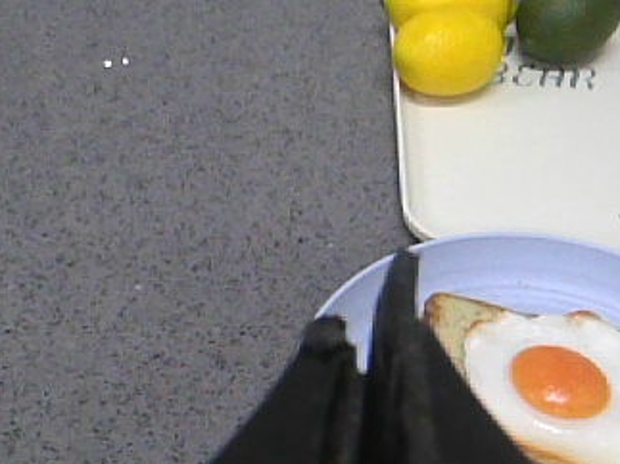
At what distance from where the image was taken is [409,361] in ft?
0.347

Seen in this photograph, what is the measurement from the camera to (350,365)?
0.365 feet

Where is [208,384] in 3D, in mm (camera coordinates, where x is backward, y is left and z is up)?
(-422, 44, -66)

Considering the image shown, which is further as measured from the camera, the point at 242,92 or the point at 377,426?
the point at 242,92

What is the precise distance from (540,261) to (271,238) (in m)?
0.139

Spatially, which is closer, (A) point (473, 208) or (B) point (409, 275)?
(B) point (409, 275)

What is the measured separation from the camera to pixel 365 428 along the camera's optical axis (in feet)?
0.369

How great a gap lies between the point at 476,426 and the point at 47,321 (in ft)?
1.245

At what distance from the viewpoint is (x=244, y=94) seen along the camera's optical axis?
0.595m

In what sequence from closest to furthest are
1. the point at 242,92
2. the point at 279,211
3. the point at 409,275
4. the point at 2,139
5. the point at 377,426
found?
the point at 377,426 < the point at 409,275 < the point at 279,211 < the point at 2,139 < the point at 242,92

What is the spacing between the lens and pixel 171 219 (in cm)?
50.3

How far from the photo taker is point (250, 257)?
0.483 meters

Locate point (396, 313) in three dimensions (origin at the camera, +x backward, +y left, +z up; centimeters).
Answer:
(-12.2, -1.1, -1.0)

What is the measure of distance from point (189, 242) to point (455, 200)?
0.149 m

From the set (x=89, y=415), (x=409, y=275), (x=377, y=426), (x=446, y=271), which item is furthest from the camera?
(x=446, y=271)

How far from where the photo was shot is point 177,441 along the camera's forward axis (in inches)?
15.72

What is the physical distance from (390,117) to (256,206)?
12.0 centimetres

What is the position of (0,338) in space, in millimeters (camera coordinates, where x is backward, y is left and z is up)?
(-438, 137, -47)

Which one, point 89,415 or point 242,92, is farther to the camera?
point 242,92

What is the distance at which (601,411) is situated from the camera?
37.4 cm

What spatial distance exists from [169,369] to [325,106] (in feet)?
0.742

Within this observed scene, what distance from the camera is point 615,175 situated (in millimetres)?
547

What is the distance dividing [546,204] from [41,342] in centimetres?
27.5
